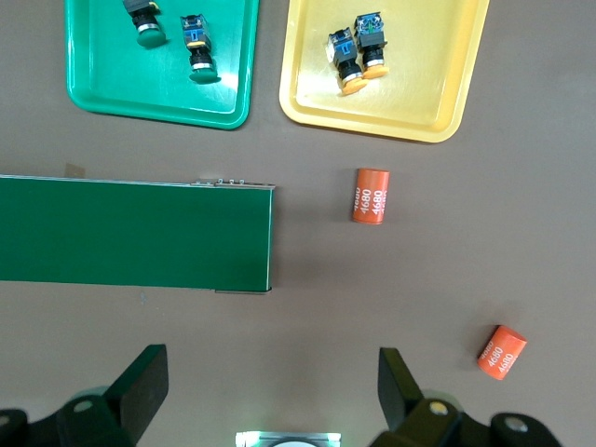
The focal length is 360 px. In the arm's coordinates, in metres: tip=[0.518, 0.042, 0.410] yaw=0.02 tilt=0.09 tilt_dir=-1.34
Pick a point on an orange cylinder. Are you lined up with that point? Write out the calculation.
Orange cylinder: at (373, 181)
Where the gripper would land: (285, 208)
Offset right in the picture: about 0.131 m
Offset up in the picture: about 0.044 m
Picture right, in the arm's axes = (cos(yaw), sin(yaw)) = (cos(0.02), sin(0.02)) = (1.000, 0.020)
Picture up, in the arm's axes = (-sin(yaw), cos(yaw)) = (-0.020, 1.000)
Move = offset right * picture right + offset up * picture up = 0.131 * (1.000, 0.020) + 0.044 * (-0.020, 1.000) = (0.130, 0.047) m
Target = tip + move = (0.518, 0.042) + (0.130, 0.047) = (0.648, 0.089) m
Distance to move = sqrt(0.130^2 + 0.047^2) = 0.138 m
Lined up (within 0.02 m)? 0.138 >= 0.02, so no
